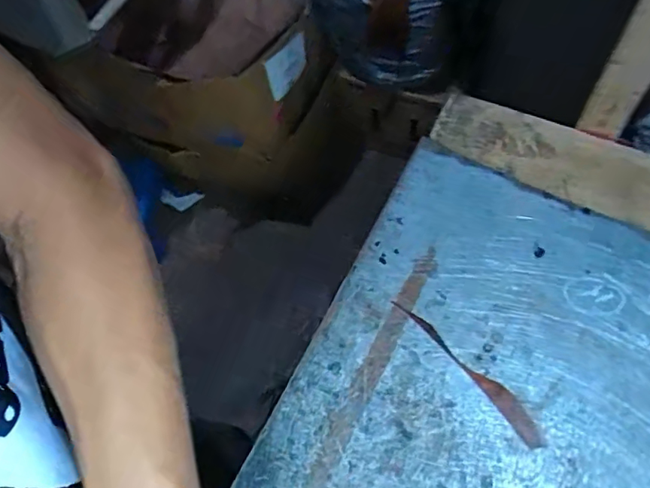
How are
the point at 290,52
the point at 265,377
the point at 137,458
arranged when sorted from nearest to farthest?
the point at 137,458
the point at 290,52
the point at 265,377

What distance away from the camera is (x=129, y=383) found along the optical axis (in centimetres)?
25.7

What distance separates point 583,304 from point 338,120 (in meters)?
1.228

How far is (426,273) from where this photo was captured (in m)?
0.445

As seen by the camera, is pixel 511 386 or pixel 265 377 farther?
pixel 265 377

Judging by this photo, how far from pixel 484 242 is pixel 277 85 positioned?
0.870 m

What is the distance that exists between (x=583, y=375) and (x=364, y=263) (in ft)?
0.623

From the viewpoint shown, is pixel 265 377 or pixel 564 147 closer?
pixel 564 147

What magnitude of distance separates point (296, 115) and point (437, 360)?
4.695ft

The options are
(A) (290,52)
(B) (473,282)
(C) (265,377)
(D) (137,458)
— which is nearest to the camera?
(D) (137,458)

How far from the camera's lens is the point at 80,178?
261mm

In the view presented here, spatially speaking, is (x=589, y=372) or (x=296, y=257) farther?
(x=296, y=257)

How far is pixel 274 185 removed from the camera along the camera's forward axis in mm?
1680

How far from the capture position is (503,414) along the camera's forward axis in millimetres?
392

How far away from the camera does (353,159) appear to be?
5.289ft

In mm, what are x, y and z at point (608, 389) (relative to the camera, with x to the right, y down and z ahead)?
(213, 109, 395)

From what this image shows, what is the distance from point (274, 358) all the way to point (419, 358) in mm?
1100

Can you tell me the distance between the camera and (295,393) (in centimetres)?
40.7

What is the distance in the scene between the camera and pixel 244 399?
4.775 ft

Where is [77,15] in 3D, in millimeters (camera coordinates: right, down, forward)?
(-514, -475, 1092)

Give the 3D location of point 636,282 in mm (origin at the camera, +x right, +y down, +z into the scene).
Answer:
(252, 31, 424)

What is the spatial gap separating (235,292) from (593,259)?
121.1 cm

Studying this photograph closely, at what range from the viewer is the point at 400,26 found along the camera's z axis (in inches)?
45.70
